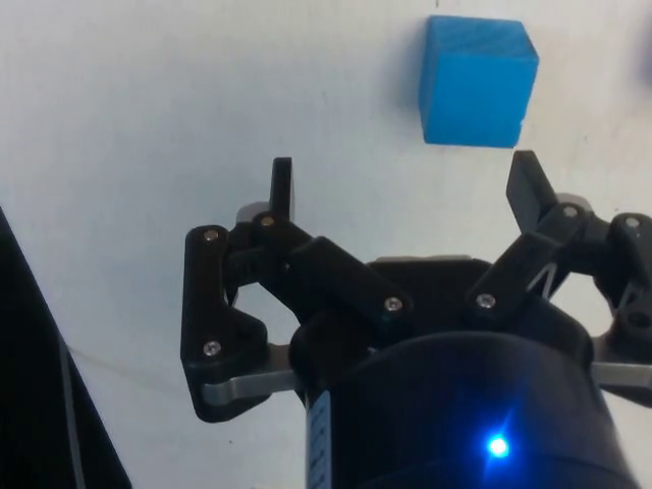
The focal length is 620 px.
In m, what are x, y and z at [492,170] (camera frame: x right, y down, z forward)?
(0.105, -0.054, 0.398)

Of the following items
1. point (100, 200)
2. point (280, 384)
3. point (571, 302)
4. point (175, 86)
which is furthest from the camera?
point (571, 302)

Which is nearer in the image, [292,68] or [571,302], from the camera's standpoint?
[292,68]

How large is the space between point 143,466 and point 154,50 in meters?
0.466

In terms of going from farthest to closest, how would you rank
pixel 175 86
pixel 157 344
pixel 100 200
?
pixel 157 344 → pixel 100 200 → pixel 175 86

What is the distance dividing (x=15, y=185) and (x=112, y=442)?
0.317 m

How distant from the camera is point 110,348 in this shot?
537mm

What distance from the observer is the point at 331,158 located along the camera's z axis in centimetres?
39.9

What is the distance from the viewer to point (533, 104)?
0.367m

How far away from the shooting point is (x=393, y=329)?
132 millimetres

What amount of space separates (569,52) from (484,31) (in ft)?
0.191

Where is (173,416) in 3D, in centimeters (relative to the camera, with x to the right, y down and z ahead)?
(-14.8, 15.5, 59.9)

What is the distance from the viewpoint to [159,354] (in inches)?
21.17

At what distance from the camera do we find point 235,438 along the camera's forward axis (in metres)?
0.619

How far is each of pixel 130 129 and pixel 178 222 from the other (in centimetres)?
7.5

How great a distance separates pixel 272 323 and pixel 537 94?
26.5 centimetres

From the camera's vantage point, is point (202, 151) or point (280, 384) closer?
point (280, 384)

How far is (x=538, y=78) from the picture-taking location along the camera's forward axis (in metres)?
0.356

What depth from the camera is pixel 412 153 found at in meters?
0.393

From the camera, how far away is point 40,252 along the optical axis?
1.532ft

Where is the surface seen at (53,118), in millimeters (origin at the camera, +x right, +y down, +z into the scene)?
(-172, -86, 392)

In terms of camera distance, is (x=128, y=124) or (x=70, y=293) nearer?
(x=128, y=124)

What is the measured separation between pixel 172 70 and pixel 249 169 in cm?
7.7
